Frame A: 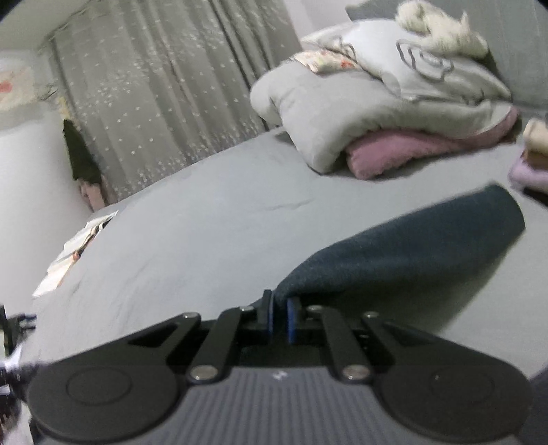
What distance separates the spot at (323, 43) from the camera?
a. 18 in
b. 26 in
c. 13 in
b.

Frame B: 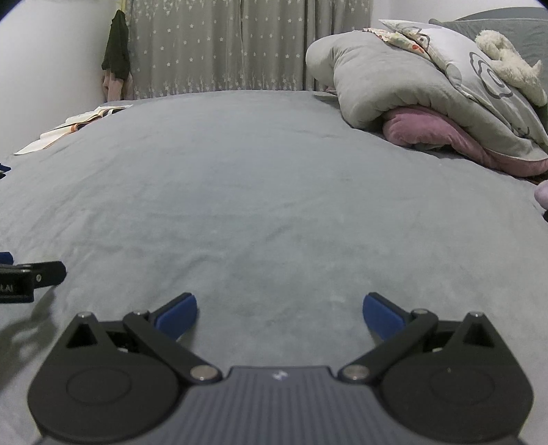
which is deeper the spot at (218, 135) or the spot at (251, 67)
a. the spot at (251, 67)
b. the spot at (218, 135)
a.

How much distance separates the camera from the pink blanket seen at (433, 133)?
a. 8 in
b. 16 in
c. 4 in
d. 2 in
b.

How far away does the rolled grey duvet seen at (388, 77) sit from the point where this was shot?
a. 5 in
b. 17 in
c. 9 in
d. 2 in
b.

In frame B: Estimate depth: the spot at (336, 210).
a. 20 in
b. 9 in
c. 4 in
b.

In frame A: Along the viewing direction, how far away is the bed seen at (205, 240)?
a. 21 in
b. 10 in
a.

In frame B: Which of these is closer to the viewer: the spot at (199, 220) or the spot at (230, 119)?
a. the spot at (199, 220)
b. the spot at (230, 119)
a.

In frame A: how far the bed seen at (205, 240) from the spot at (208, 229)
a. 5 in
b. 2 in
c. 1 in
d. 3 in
b.

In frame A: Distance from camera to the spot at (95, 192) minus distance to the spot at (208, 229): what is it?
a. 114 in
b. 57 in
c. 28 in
b.

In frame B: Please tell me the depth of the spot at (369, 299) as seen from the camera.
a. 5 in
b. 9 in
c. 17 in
a.

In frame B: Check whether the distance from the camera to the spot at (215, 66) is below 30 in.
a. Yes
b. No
b.

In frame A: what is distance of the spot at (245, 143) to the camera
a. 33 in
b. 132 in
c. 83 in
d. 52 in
d.

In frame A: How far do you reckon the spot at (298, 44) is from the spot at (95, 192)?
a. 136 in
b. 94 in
b.

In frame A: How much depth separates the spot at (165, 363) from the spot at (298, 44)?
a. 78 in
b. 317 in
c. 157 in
a.

